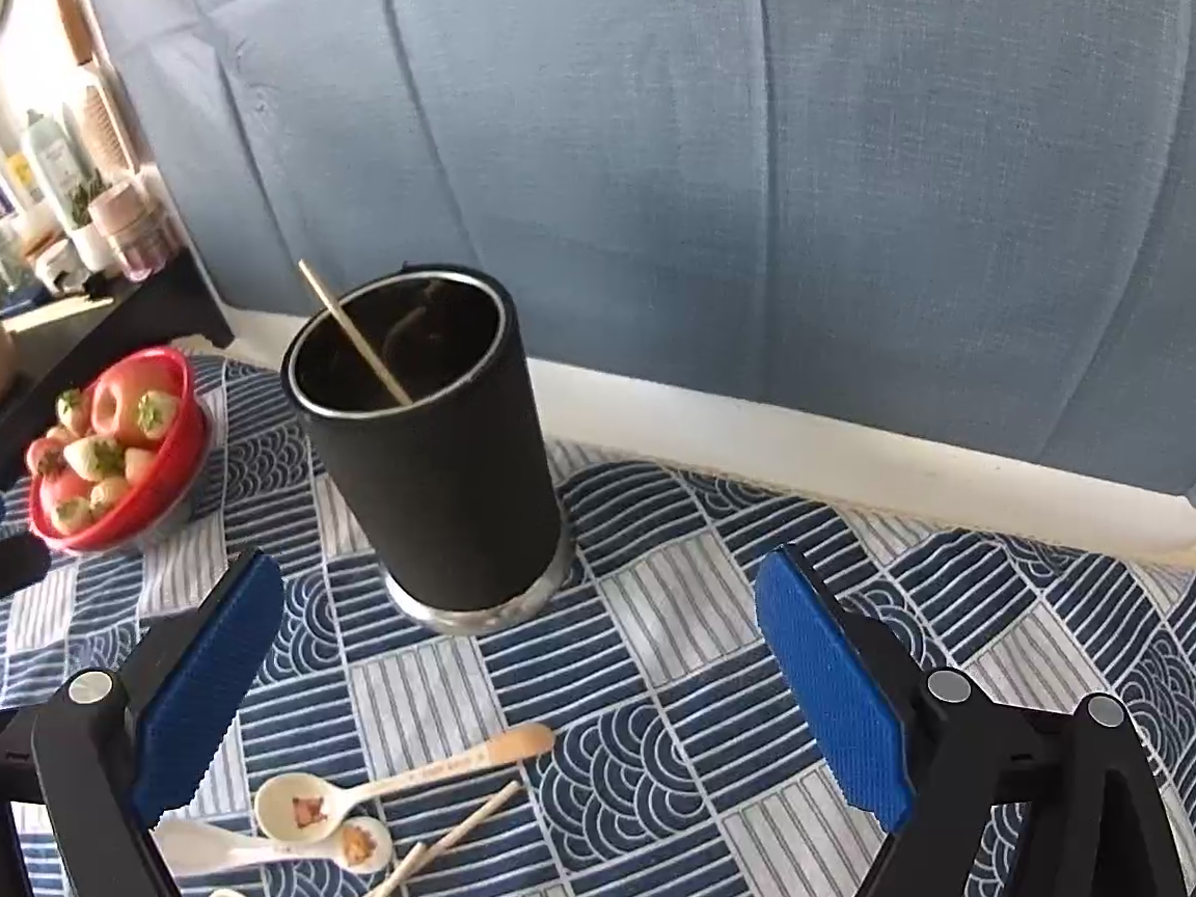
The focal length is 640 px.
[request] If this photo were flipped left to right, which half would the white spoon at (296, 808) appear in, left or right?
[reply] right
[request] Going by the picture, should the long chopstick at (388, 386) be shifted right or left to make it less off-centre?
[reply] right
